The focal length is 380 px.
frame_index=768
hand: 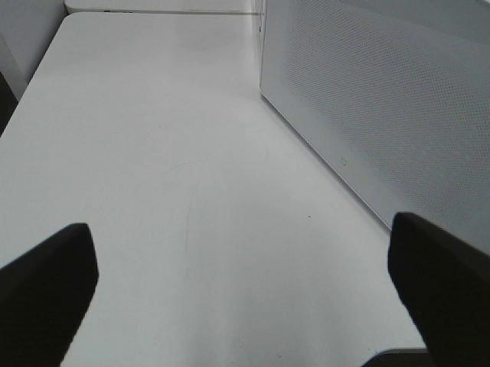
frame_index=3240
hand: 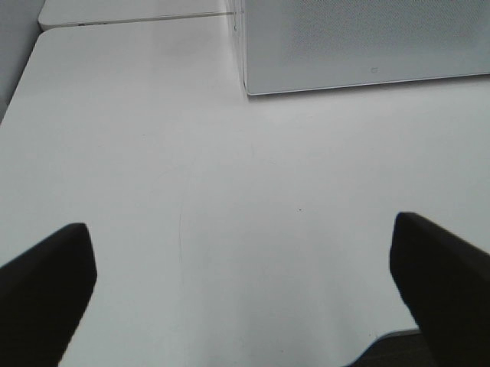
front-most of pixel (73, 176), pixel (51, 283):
Pixel (51, 283)
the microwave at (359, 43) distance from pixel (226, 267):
33 cm
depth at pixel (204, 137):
51 cm
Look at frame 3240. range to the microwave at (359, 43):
49 cm
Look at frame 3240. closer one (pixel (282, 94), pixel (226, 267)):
Pixel (226, 267)
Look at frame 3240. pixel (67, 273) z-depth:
10 cm
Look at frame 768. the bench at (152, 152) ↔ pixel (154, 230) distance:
11 cm
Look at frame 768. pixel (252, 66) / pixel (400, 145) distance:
31 cm
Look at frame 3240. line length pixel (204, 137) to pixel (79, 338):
27 cm
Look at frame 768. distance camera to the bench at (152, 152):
47 cm
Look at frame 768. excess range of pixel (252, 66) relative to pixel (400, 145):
25 cm
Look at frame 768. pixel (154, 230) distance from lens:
40 cm
